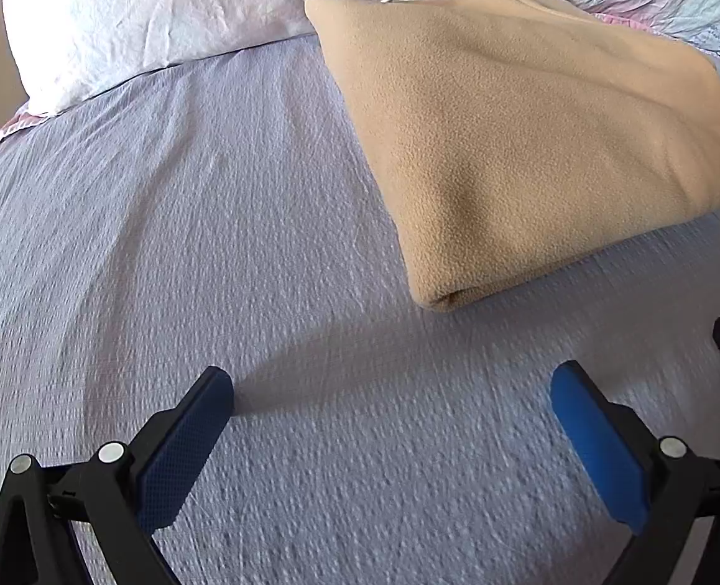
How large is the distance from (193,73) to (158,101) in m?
0.039

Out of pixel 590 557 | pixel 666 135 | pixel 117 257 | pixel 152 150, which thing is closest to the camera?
pixel 590 557

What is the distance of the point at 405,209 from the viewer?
0.117 meters

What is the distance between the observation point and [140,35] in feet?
0.733

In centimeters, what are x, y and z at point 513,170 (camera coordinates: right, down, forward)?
(4.9, -3.9, 11.2)

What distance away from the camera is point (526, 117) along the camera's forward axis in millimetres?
116

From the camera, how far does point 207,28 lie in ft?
0.777

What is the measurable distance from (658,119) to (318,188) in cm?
15.7

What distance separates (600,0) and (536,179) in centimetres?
40.2

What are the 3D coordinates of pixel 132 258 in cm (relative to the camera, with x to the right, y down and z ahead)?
(-10.6, -1.4, 15.5)

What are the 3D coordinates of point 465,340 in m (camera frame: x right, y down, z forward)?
(0.035, 0.016, 0.124)

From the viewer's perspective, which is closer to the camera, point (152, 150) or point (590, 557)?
point (590, 557)

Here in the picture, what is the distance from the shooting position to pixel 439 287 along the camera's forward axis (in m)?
0.111

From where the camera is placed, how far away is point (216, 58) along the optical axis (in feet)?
0.855

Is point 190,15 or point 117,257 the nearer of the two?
point 117,257

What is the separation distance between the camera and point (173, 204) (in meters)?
0.173

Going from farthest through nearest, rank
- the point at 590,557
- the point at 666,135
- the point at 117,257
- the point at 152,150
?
the point at 152,150, the point at 117,257, the point at 666,135, the point at 590,557

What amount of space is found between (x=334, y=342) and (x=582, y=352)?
3.41 inches

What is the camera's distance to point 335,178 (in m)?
0.172

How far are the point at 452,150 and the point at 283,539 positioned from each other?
131 mm

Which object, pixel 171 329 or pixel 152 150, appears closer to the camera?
pixel 171 329

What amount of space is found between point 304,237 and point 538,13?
0.209m

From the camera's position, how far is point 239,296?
14.1 centimetres
